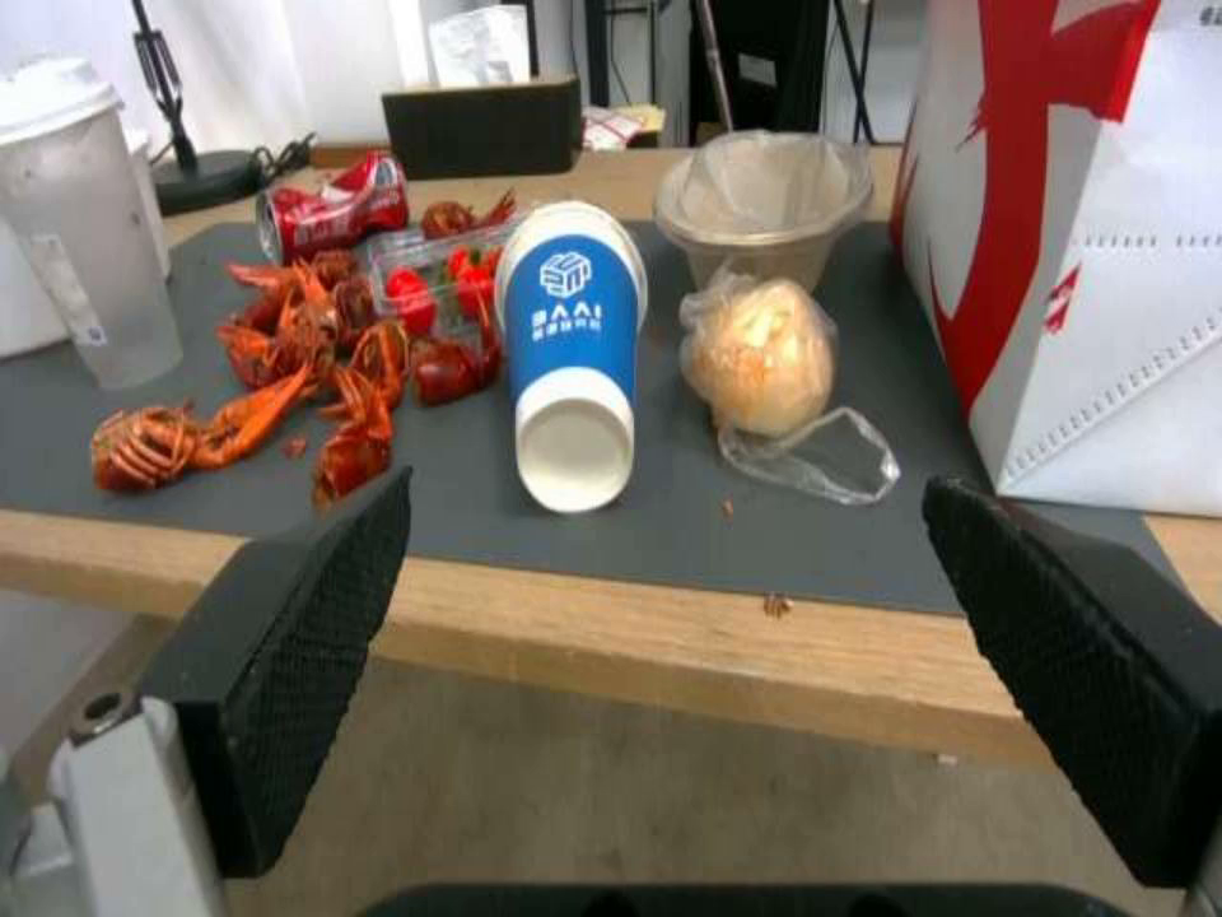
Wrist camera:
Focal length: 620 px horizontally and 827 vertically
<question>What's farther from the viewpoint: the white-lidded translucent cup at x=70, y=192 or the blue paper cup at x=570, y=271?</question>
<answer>the white-lidded translucent cup</answer>
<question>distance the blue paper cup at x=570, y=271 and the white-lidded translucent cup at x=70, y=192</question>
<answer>32 cm</answer>
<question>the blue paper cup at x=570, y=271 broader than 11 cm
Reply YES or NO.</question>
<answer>NO</answer>
